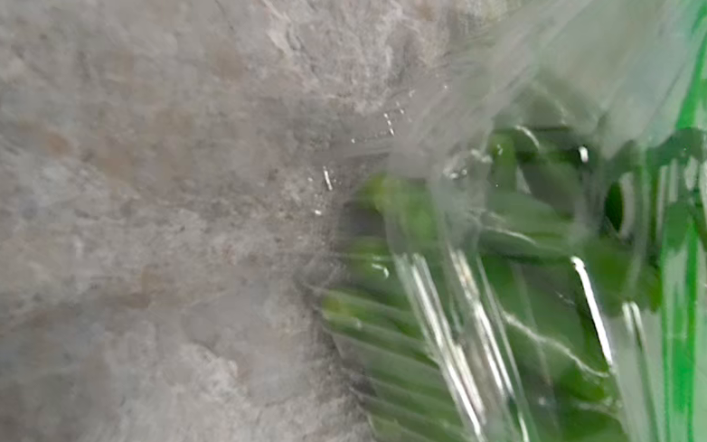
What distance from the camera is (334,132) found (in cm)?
14.8

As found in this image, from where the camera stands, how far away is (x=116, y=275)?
0.373ft

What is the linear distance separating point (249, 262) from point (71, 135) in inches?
1.66

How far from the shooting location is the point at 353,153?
0.153 meters

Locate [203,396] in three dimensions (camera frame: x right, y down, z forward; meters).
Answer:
(-0.029, 0.032, 0.127)

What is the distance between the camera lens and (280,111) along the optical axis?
0.451 feet

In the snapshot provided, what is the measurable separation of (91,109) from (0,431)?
0.050 m

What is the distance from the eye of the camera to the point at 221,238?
12.8 cm

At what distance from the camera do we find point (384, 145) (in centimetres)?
16.0

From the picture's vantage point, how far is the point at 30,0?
10.2 cm

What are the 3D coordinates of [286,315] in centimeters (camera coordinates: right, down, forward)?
(-1.4, 1.9, 14.0)

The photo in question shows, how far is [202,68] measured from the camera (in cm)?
12.3

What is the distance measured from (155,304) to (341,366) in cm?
5.0

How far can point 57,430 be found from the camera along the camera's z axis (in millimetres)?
108

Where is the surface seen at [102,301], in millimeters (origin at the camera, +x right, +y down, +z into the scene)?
(-43, 13, 112)

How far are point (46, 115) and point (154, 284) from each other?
1.33 inches
